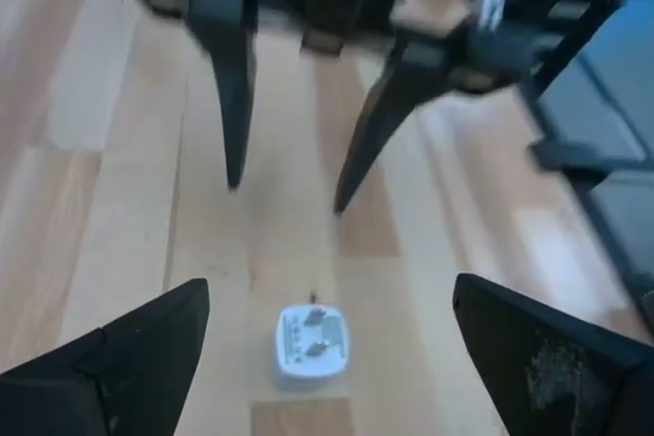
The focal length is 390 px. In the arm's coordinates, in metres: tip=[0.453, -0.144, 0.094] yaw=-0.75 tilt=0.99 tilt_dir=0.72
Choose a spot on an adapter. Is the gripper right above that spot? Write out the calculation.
Adapter: at (310, 343)
Where the gripper would land: (303, 358)
Gap right in the picture ≈ 0.002 m
Gap up in the picture ≈ 0.006 m
Picture right, in the arm's axes = (cos(yaw), sin(yaw)) = (cos(-0.75), sin(-0.75)) = (0.732, -0.682)
Picture up, in the arm's axes = (-sin(yaw), cos(yaw)) = (0.682, 0.732)
Move = gap right × picture right + gap up × picture up = 0.002 × (0.732, -0.682) + 0.006 × (0.682, 0.732) = (0.006, 0.003) m
Goal = tip + move = (0.453, -0.144) + (0.006, 0.003) = (0.459, -0.141) m
Length of the move = √(0.006² + 0.003²) = 0.007 m
Lined up (within 0.02 m)? 0.007 < 0.02, so yes
